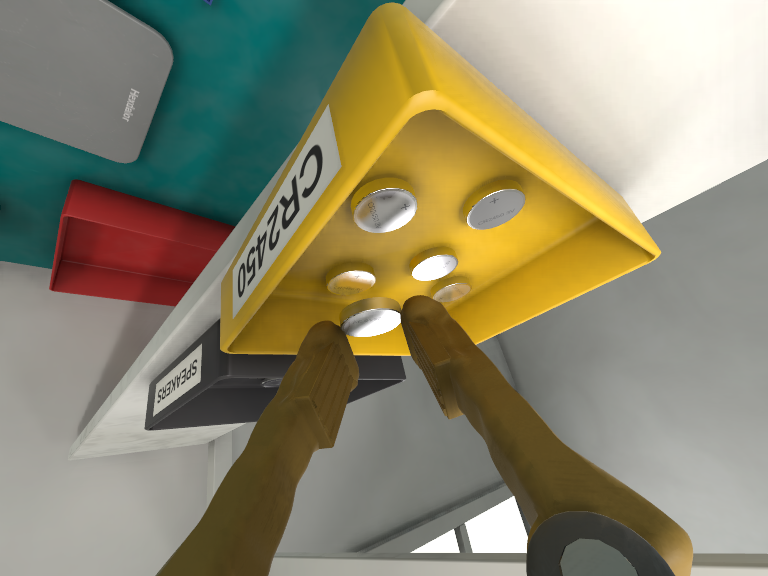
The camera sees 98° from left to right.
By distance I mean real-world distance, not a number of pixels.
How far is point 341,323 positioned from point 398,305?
2.3cm

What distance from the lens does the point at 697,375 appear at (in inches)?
46.58

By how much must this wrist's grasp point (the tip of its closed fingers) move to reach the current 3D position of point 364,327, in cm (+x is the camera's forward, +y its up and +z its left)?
(-0.5, 0.6, 0.6)

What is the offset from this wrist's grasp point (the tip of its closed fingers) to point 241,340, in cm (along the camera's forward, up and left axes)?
(1.1, -0.2, 6.0)

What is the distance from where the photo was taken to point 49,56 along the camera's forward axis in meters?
0.293

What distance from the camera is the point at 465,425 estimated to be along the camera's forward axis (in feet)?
3.940

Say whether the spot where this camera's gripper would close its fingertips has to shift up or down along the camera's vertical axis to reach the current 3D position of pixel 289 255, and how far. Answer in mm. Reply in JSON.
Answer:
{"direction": "up", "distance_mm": 30}

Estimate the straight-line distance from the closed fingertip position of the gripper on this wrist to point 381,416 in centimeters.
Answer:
88.5

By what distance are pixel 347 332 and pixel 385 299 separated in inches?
0.85

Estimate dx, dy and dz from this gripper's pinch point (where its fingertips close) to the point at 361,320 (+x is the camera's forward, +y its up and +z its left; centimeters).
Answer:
(-1.0, 0.9, 0.6)

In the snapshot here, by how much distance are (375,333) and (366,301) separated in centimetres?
2.2

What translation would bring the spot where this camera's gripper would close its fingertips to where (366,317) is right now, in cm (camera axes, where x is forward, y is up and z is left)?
(-1.2, 1.0, 0.4)

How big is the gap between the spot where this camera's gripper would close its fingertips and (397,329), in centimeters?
7.4

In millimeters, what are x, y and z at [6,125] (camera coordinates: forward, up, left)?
(350, 171, 398)

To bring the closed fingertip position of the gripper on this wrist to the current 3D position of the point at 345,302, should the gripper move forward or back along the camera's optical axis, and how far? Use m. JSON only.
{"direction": "forward", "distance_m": 0.057}

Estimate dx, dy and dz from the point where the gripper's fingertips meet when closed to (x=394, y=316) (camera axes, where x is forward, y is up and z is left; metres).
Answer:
(-0.008, 0.010, -0.006)

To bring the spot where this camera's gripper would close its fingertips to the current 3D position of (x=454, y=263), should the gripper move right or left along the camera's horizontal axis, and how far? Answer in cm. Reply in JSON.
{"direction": "right", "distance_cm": 3.8}

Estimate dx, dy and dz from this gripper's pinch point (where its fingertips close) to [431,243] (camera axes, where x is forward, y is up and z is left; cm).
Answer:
(2.4, 4.2, -2.5)

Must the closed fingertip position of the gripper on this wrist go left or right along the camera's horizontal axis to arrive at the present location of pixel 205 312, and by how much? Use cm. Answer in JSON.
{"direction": "left", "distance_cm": 9.3}

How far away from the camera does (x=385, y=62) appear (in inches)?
2.54
